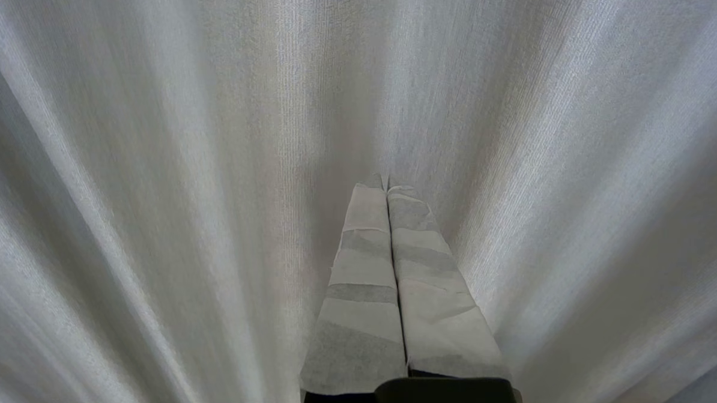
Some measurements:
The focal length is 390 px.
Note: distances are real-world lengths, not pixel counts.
What is the direct line distance between the spot at (585, 278) and the spot at (99, 397)?
113.4 cm
Where along the depth axis is the spot at (174, 348), counting from the camera?
84.9 cm
How much distance separates the camera from the spot at (99, 397)?
93.4 cm
What's the 3D distance the spot at (174, 348) to the spot at (287, 361)?
25.1 cm
what depth is the spot at (287, 361) at
87.7 cm
